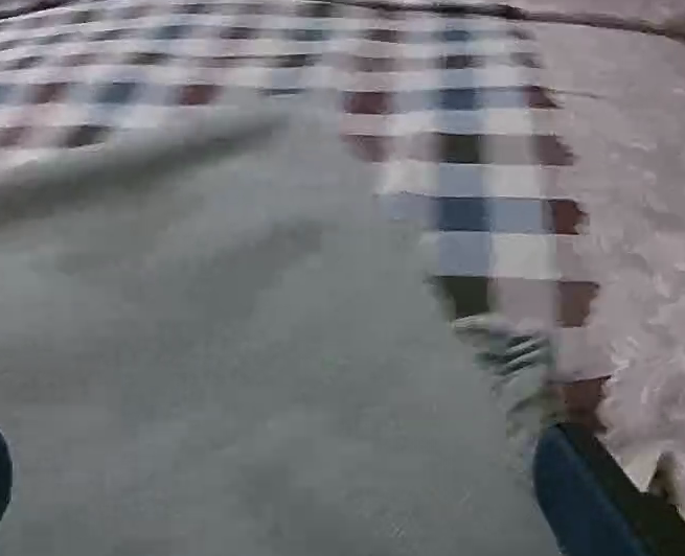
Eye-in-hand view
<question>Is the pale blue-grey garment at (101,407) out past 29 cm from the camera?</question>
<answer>No</answer>
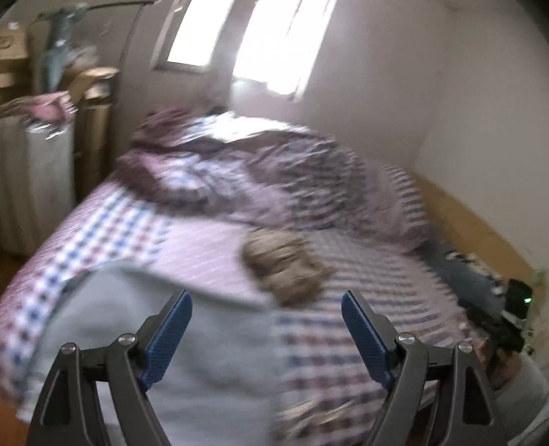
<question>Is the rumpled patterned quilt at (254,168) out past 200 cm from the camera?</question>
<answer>No</answer>
